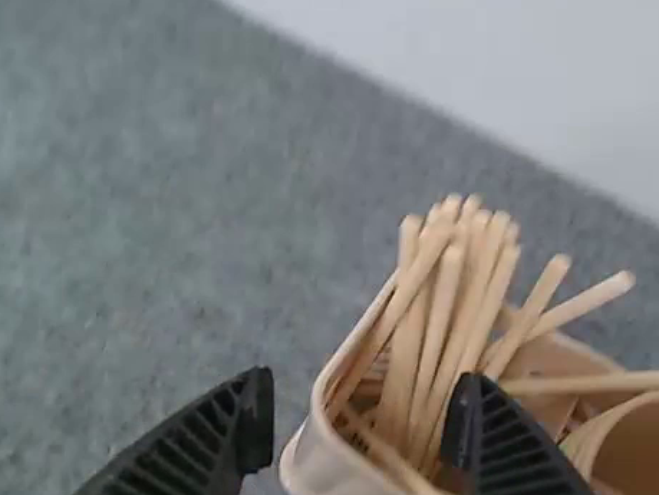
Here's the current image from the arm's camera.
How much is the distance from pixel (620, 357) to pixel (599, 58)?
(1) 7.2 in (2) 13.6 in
1
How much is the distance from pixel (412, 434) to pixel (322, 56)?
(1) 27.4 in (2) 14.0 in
2
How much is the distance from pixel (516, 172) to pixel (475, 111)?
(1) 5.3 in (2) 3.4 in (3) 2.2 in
3
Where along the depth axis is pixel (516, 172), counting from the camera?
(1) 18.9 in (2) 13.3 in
1
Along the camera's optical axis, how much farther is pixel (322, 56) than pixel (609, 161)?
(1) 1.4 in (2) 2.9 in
2
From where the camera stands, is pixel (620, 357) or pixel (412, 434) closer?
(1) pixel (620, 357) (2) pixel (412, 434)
2
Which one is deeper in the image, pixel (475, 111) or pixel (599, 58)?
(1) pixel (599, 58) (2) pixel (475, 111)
2
